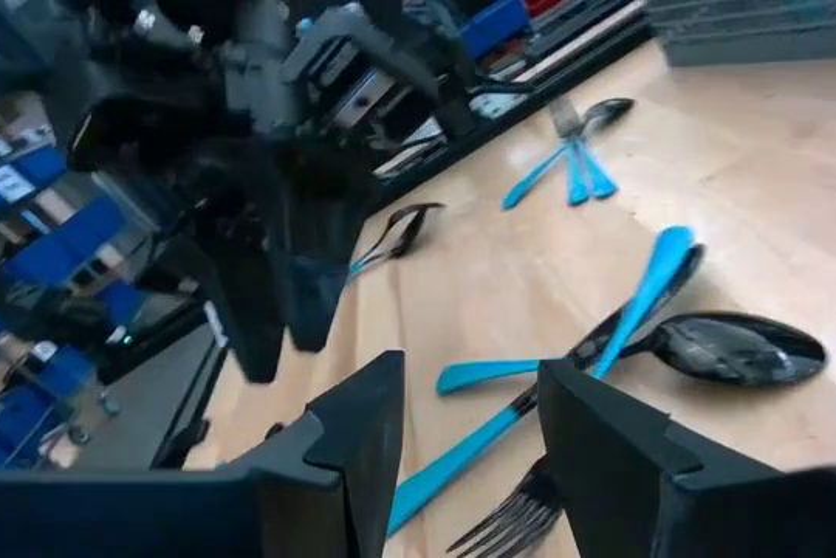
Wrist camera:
Which one, up or down in the camera frame, makes the tool point straight at the light-blue handle at (x=423, y=485)?
Answer: down
State the lateral offset of the light-blue handle at (x=423, y=485) with respect to the gripper tips.
Answer: 1.3 centimetres to the left
In this wrist-cam shot, should you move up or down to point straight at the blue handle at (x=462, y=374)?
Answer: down
What's the approach-axis offset to the light-blue handle at (x=423, y=485) from the fingertips?
Answer: about 11.2 centimetres
Still short of the blue handle at (x=462, y=374) after the jaws advance 40 centimetres straight ahead? Write 1 for yes and 0 for no.
Answer: 0
